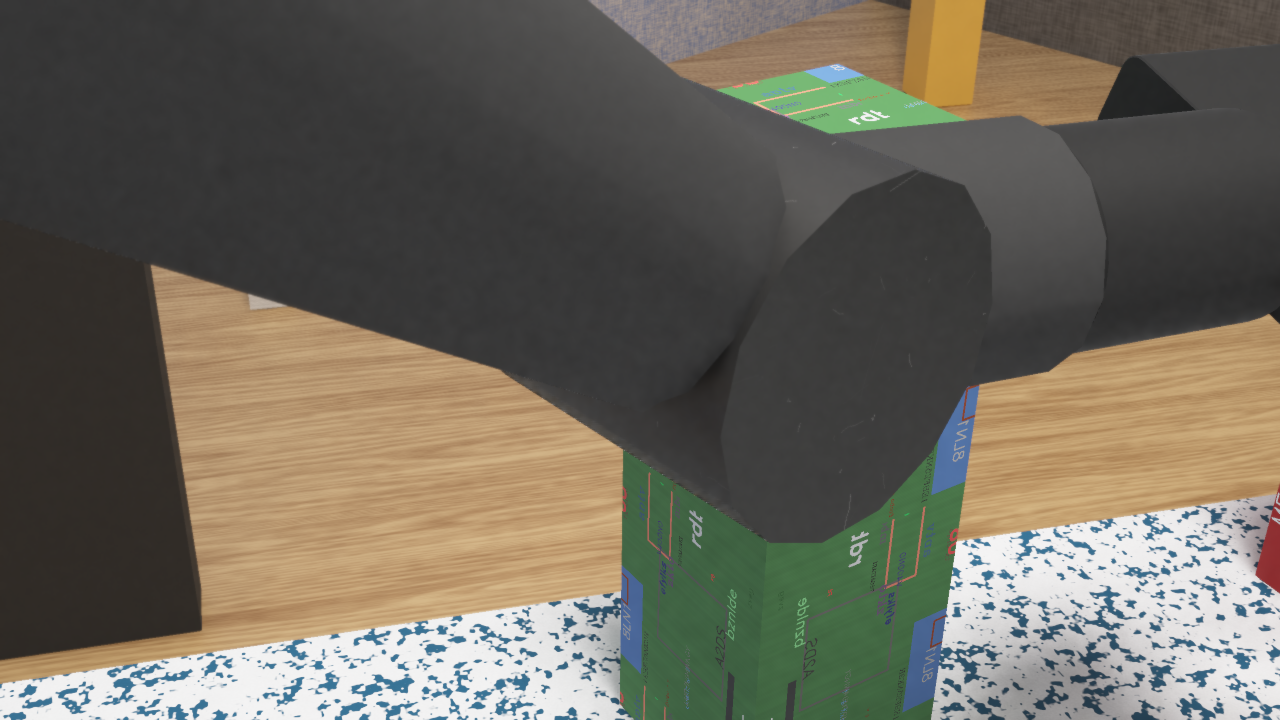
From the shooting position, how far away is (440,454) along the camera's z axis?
222.3 cm

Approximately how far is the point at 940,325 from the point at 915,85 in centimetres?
336.4

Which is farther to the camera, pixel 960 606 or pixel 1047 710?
pixel 960 606

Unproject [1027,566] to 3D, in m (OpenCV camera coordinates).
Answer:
(0.142, 0.076, 0.563)

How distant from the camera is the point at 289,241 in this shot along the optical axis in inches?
5.94

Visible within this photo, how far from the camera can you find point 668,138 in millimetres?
200

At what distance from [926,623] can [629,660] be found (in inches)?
3.69

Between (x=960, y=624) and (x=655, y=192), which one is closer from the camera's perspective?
(x=655, y=192)

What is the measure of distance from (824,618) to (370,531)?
1695 mm

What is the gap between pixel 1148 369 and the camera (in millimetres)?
2472

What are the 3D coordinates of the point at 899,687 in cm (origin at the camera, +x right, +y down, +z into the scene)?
(7.7, 9.7, 45.5)

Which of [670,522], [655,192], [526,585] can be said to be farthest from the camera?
[526,585]

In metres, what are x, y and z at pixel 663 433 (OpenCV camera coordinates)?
(0.004, 0.012, 0.255)

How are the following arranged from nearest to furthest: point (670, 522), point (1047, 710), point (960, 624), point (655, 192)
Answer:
point (655, 192)
point (670, 522)
point (1047, 710)
point (960, 624)

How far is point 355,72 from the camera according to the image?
140 millimetres

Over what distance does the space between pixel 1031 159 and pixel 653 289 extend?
0.114 m

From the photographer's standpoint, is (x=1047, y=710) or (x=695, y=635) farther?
(x=1047, y=710)

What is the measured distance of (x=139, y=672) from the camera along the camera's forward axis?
1.657ft

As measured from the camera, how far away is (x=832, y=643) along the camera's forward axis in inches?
16.81

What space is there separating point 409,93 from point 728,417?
10.5cm

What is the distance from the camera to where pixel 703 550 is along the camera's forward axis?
422 mm

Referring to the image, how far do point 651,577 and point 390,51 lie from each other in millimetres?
324

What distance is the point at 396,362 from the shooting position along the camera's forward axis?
245.3 centimetres
